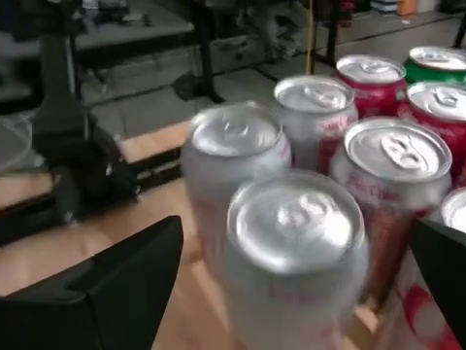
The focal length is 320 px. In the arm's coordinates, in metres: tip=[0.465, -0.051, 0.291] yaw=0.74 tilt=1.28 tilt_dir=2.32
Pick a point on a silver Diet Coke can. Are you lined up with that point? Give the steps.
Silver Diet Coke can: pixel (235, 151)
Where the gripper would land, going straight down: (305, 246)
Error right in the picture ≈ -0.032 m
Error up in the picture ≈ 0.059 m
Picture right, in the arm's axes = (cos(yaw), sin(yaw)) = (cos(0.74), sin(0.74)) = (0.738, 0.674)
Picture up, in the arm's axes = (-sin(yaw), cos(yaw)) = (-0.674, 0.738)
Move = error right × picture right + error up × picture up = -0.032 × (0.738, 0.674) + 0.059 × (-0.674, 0.738) = (-0.063, 0.022) m
New position = tip + move = (0.465, -0.051) + (-0.063, 0.022) = (0.402, -0.029) m
Length of the move = √((-0.063)² + 0.022²) = 0.067 m
Lined up (within 0.02 m)? 0.067 ≥ 0.02, so no
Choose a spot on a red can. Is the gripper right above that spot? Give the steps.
Red can: pixel (449, 107)
Where the gripper would land, going straight down: (305, 246)
Error right in the picture ≈ 0.099 m
Error up in the picture ≈ 0.109 m
Picture right, in the arm's axes = (cos(yaw), sin(yaw)) = (cos(0.74), sin(0.74)) = (0.738, 0.674)
Picture up, in the arm's axes = (-sin(yaw), cos(yaw)) = (-0.674, 0.738)
Move = error right × picture right + error up × picture up = 0.099 × (0.738, 0.674) + 0.109 × (-0.674, 0.738) = (0.000, 0.147) m
New position = tip + move = (0.465, -0.051) + (0.000, 0.147) = (0.465, 0.096) m
Length of the move = √(0.000² + 0.147²) = 0.147 m
Lined up (within 0.02 m)? 0.147 ≥ 0.02, so no
